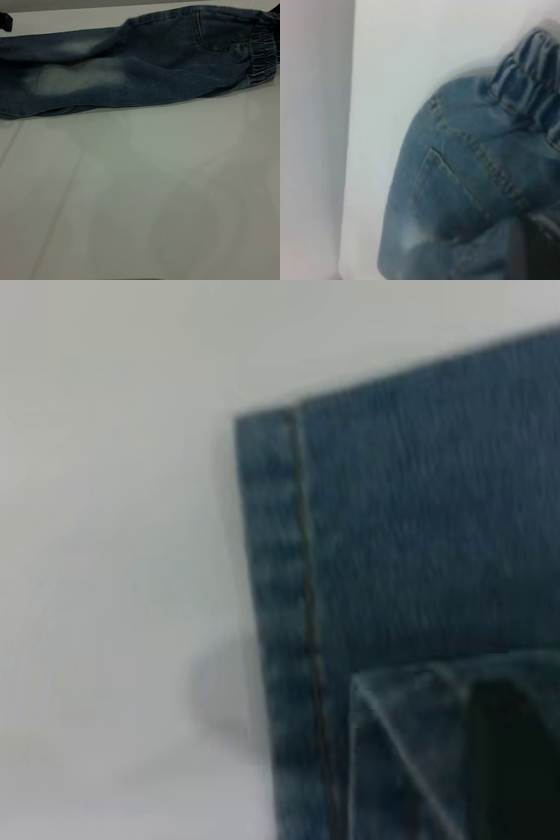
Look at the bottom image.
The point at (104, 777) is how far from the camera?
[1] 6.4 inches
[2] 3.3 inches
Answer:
1
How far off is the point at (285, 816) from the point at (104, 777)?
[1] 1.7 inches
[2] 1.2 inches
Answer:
1
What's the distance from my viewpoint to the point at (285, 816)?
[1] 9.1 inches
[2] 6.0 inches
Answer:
2
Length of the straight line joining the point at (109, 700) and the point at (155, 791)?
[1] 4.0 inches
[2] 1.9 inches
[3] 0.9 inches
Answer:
3
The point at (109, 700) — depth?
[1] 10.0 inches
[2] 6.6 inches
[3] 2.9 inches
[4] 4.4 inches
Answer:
2
